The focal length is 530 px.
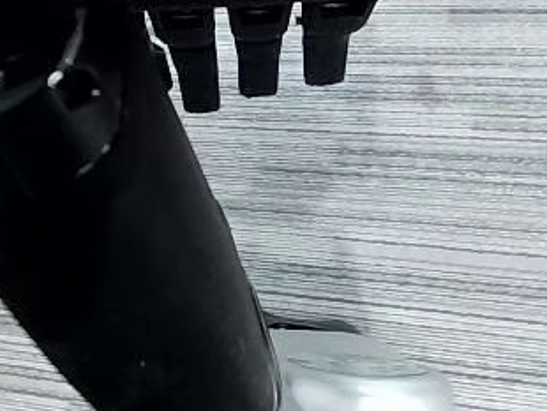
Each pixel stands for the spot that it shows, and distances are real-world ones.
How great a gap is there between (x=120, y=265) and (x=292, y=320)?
1.670ft

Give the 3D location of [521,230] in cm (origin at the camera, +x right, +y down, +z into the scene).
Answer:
(24.4, 2.1, 57.8)

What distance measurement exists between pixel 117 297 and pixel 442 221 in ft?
1.782

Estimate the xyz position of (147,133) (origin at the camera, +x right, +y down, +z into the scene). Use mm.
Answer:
(-16, -9, 67)

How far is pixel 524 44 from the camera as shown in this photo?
60.9 centimetres

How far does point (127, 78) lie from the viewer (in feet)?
0.206

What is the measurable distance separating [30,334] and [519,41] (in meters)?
0.646

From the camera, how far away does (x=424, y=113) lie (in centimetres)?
60.1

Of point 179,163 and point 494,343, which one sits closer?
point 179,163

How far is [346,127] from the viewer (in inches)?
23.70

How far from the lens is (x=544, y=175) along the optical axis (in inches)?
23.04

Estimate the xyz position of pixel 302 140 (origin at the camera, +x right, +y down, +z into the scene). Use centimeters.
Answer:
(3.2, -7.4, 60.0)

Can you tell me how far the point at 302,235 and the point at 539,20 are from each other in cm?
35.3

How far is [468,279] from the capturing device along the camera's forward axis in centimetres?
57.0

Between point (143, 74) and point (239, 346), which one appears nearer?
point (143, 74)

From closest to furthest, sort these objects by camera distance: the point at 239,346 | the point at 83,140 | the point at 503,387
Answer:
the point at 83,140, the point at 239,346, the point at 503,387

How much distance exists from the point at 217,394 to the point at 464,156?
545 millimetres

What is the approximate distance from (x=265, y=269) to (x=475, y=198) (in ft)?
0.747

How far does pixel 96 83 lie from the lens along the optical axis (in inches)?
2.31

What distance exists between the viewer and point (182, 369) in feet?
0.287

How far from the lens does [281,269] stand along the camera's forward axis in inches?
22.64

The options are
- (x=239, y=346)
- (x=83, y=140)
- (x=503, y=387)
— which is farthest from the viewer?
(x=503, y=387)
